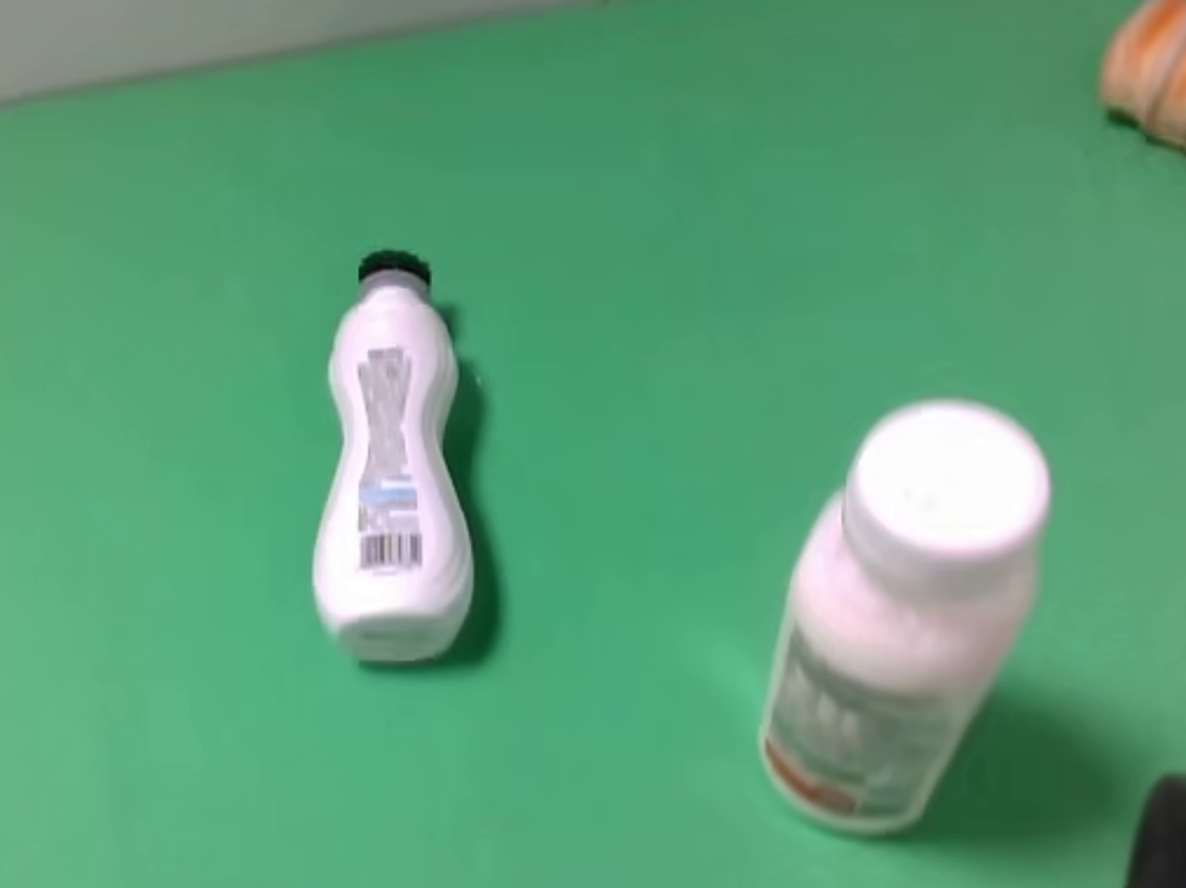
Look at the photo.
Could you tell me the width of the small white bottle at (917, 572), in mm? 43 mm
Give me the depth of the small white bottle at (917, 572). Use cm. 26 cm
